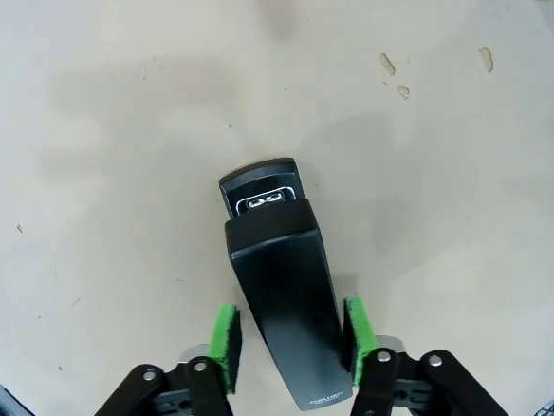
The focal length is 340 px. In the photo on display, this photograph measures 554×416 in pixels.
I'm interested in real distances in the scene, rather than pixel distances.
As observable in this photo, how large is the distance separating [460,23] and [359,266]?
13.0 centimetres

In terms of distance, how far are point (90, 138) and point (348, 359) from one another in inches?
5.58

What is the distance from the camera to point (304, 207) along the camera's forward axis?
0.10m

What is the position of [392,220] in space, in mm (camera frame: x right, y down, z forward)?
(56, 6, 158)

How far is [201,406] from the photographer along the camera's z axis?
0.08 m

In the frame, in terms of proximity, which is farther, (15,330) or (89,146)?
(15,330)

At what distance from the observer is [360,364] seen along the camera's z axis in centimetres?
10.5

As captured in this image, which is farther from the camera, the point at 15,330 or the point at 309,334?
the point at 15,330

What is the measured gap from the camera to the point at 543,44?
0.14 meters

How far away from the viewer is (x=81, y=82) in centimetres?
12.1

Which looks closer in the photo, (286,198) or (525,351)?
(286,198)

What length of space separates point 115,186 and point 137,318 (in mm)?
70

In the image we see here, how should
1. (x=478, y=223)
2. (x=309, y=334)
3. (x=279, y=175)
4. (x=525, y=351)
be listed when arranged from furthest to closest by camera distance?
(x=525, y=351) > (x=478, y=223) > (x=279, y=175) > (x=309, y=334)

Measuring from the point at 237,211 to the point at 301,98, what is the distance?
0.174 ft

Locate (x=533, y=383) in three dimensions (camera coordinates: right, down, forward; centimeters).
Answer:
(25.6, 17.0, 23.8)

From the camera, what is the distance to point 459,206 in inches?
6.33

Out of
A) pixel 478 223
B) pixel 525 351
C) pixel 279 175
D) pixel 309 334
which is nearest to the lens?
pixel 309 334

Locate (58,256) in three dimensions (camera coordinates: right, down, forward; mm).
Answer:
(-108, 23, 144)

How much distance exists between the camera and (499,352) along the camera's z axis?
20.8 centimetres

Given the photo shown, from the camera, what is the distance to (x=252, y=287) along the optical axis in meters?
0.10

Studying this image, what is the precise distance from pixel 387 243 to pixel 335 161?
0.165 feet

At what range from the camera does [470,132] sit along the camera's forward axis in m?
0.15

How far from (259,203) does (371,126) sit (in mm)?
59
